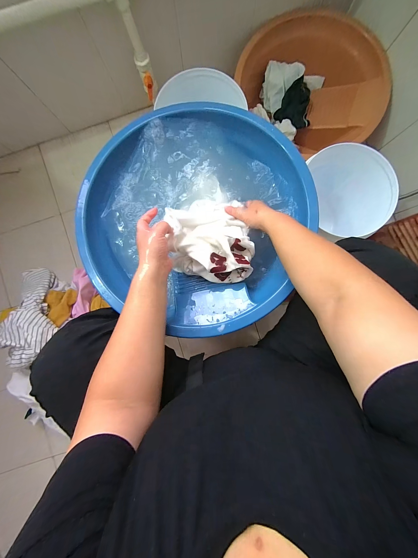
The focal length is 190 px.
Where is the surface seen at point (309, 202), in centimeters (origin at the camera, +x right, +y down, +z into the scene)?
(20.2, -15.4, 39.0)

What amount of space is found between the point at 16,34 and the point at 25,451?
4.918 ft

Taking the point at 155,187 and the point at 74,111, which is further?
the point at 74,111

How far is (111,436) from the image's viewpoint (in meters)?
0.226

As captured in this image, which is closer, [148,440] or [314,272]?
[148,440]

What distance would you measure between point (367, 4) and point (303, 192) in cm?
80.9

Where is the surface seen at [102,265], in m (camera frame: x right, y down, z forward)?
(-0.230, -0.030, 0.418)

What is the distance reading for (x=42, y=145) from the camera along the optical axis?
78.3 centimetres

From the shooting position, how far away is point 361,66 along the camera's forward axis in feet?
2.167

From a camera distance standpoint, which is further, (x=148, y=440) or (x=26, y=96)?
(x=26, y=96)

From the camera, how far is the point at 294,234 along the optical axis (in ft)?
1.074

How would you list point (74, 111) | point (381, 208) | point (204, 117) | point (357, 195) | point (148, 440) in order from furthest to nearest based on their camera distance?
point (74, 111) > point (357, 195) > point (381, 208) > point (204, 117) > point (148, 440)

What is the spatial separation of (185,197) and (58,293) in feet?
2.051

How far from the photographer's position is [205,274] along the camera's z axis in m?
0.403

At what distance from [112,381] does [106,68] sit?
951mm

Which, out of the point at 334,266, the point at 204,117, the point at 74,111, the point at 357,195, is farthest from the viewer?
the point at 74,111

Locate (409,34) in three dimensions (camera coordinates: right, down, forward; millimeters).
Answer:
(592, -724, 571)

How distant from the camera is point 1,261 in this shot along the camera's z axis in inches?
31.52

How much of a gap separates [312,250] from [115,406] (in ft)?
1.144

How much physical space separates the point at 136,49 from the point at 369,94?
74.4cm

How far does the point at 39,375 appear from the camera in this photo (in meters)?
0.293

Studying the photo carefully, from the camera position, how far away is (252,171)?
1.480 ft

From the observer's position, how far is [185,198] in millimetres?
449
